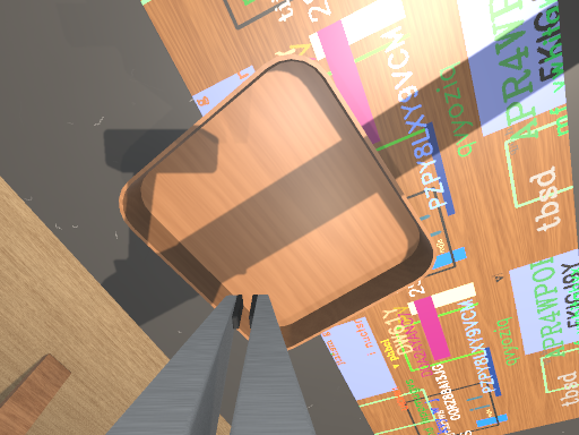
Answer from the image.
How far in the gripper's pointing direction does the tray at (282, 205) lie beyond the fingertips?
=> 10.7 cm
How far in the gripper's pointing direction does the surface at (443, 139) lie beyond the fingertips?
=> 10.6 cm
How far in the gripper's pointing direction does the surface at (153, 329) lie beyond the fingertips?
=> 11.7 cm
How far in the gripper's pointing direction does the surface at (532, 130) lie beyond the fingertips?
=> 10.5 cm
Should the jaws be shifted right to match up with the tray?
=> yes
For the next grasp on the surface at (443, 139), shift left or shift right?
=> right
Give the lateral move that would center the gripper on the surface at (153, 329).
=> 11.4 cm to the left
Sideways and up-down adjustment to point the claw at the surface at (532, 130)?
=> 19.0 cm to the right, then 6.3 cm up
